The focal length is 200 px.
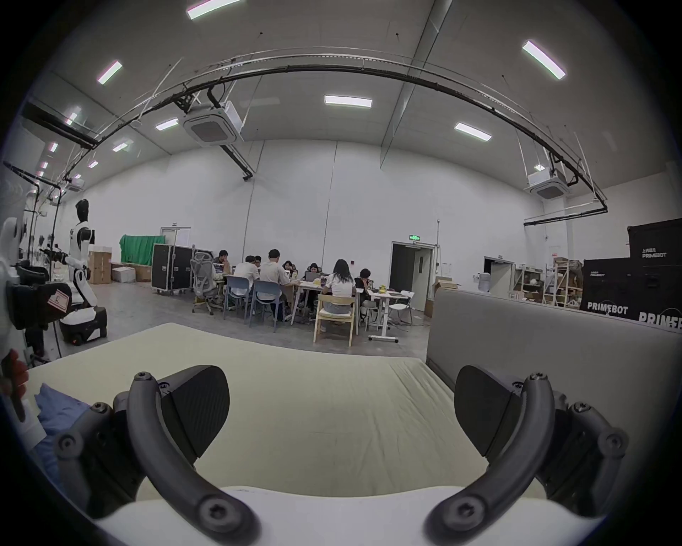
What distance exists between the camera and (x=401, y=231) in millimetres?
6207

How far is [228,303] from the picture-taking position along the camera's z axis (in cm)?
414.7

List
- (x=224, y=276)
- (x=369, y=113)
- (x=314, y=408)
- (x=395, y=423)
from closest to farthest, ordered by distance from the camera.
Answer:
(x=395, y=423) < (x=314, y=408) < (x=224, y=276) < (x=369, y=113)

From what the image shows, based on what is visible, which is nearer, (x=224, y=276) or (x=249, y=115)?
(x=224, y=276)

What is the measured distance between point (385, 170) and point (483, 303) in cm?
658.5

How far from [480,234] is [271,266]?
723.6cm

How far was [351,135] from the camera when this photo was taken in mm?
5801

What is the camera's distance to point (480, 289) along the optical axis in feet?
13.347

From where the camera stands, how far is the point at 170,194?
5904 millimetres

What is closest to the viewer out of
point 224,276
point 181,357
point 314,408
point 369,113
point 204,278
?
point 314,408

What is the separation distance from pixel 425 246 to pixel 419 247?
208 mm

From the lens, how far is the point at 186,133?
4.802 metres

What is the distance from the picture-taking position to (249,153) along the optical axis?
6.023 metres

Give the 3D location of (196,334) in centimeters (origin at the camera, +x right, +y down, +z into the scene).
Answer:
(-105.6, 44.5, 119.9)

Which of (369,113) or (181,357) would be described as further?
(369,113)

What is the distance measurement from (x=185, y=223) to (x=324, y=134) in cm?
593.2

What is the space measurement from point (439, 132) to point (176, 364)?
7399 mm

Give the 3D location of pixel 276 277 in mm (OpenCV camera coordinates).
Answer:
(-1037, 58, 3169)

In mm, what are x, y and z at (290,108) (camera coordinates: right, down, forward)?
(-1467, -4761, 4484)

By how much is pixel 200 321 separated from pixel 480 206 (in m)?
9.117

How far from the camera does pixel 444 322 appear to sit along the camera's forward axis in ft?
3.554

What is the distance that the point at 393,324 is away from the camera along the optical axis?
4.495 meters
